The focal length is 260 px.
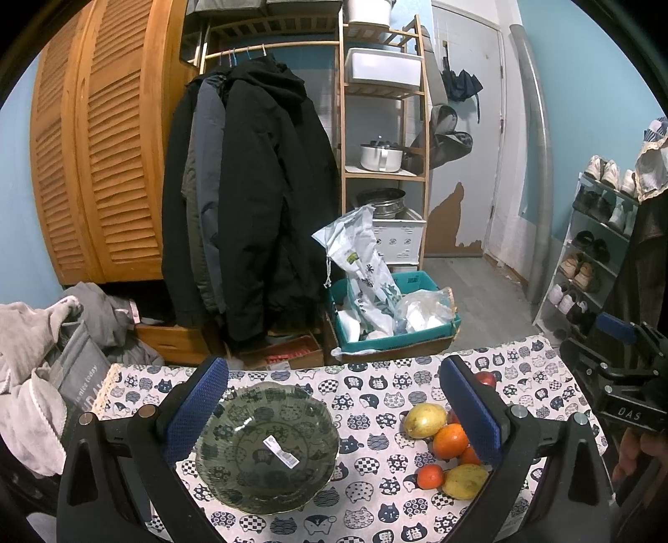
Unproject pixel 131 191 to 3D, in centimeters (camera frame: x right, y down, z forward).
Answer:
(-58.1, -26.1, 53.8)

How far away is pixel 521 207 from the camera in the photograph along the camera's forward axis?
4.602 feet

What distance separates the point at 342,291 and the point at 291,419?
459 mm

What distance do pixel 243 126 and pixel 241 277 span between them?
0.359m

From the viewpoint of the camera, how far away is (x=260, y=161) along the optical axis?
527 millimetres

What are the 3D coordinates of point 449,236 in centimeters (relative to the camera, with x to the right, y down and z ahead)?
(87.5, -33.7, 175.5)

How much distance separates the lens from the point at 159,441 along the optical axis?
5.5 centimetres

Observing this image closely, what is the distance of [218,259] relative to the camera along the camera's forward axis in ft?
1.902

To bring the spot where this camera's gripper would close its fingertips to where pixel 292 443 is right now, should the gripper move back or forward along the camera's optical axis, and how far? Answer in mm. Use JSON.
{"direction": "forward", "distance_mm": 243}

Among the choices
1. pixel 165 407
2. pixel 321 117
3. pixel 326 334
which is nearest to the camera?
pixel 165 407

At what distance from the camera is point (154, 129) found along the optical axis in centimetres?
46.1

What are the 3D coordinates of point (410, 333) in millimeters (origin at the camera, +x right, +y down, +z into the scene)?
(201, 132, 629)

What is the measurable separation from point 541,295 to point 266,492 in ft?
5.621

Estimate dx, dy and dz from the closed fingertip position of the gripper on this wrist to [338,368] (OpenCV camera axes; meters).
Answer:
(0.013, 0.139, 0.367)

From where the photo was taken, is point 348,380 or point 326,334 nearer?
point 348,380

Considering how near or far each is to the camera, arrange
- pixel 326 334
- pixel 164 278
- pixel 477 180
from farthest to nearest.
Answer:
pixel 477 180 → pixel 326 334 → pixel 164 278

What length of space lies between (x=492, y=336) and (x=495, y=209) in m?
1.077

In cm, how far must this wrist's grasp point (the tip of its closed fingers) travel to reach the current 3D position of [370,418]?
35.0

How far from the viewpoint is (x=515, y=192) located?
1418 millimetres

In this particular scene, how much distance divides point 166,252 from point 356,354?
1.864 ft

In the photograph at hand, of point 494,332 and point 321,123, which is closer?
point 321,123

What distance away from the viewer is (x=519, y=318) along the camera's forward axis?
1.189 meters

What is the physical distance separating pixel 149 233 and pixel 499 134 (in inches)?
83.04

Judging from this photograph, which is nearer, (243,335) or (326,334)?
(243,335)

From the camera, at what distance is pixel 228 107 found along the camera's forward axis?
1.532 feet

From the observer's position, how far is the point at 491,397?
7.3 cm

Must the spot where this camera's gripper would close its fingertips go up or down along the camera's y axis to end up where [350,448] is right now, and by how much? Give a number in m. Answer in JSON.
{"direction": "down", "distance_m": 0.236}
